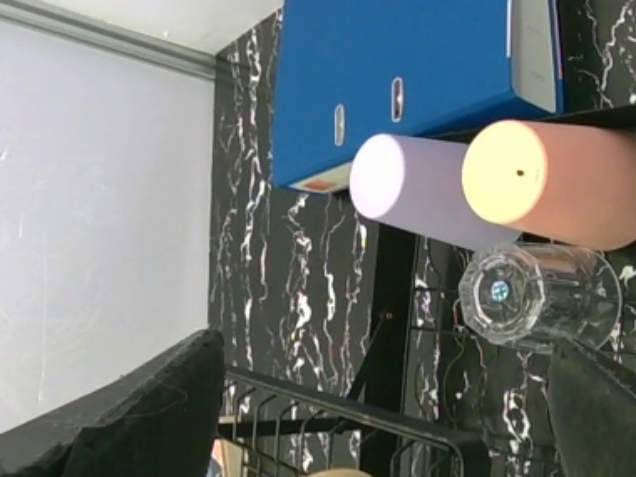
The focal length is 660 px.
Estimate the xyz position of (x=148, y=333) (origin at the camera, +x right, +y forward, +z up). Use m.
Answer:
(-0.234, 0.935, -0.133)

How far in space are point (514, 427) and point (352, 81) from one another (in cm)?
35.0

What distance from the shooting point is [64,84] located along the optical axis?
0.920 m

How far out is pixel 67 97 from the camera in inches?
36.23

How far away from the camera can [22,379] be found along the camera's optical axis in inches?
32.87

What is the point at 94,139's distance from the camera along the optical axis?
0.933 metres

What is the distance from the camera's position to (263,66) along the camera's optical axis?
0.920 m

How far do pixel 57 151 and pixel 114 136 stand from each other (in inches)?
3.17

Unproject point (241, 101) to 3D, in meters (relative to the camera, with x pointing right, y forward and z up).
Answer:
(-0.106, 0.957, 0.195)

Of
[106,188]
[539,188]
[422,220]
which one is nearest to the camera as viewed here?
[539,188]

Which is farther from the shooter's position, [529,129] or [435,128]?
[435,128]

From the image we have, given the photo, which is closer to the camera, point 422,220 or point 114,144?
point 422,220

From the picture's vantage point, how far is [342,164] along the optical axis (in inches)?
24.95

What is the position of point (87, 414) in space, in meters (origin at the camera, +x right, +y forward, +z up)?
(-0.033, 0.098, -0.026)

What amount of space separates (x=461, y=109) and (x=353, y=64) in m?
0.161

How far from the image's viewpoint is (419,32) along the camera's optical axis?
0.567 meters

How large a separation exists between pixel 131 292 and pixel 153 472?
853 mm

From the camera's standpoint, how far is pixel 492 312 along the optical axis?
0.416 m

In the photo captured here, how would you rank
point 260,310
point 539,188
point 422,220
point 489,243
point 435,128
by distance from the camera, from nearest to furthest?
point 539,188 → point 422,220 → point 489,243 → point 435,128 → point 260,310

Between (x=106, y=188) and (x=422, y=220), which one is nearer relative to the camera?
(x=422, y=220)

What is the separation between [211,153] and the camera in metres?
1.018

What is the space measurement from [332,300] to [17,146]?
0.458 metres

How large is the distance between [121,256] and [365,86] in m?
0.476
